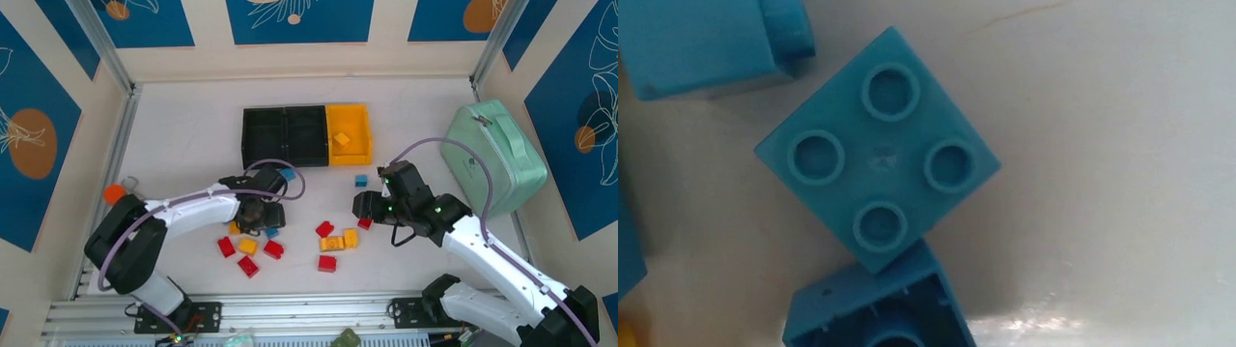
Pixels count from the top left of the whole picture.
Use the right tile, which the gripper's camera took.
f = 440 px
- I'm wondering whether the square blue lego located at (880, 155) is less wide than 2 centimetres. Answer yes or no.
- no
